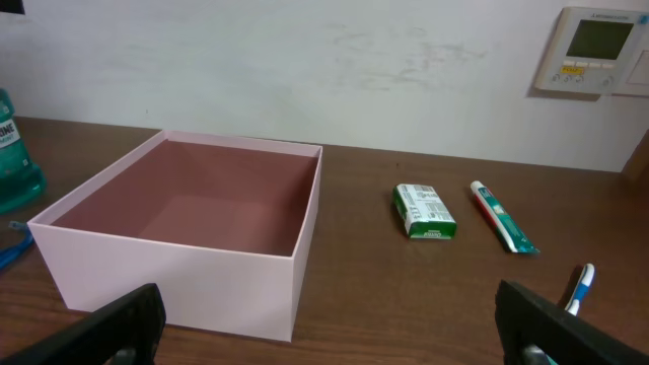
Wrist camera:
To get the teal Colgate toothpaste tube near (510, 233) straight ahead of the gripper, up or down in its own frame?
Down
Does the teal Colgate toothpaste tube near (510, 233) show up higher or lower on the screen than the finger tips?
Higher
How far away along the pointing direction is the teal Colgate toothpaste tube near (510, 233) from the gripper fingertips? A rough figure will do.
Roughly 266 millimetres
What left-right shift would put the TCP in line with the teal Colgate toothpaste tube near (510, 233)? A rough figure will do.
229 millimetres right
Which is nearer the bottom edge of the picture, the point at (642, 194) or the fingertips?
The fingertips
